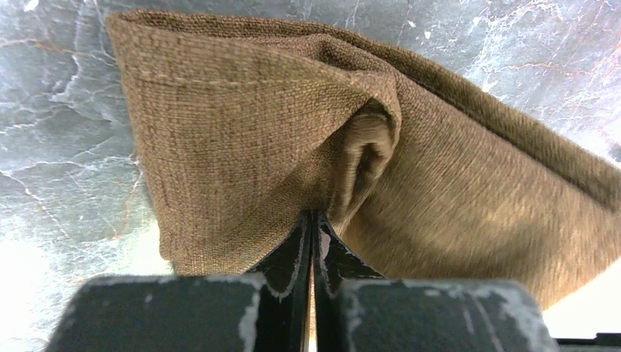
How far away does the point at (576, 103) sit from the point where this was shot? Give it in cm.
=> Approximately 23.9 centimeters
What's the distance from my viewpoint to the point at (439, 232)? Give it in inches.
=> Approximately 5.2 inches
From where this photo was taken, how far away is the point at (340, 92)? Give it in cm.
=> Approximately 9.7 centimeters
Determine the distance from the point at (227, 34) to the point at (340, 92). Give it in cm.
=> Approximately 3.6 centimeters
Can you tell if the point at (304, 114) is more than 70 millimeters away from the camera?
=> Yes
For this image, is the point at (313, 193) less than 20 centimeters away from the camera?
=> Yes
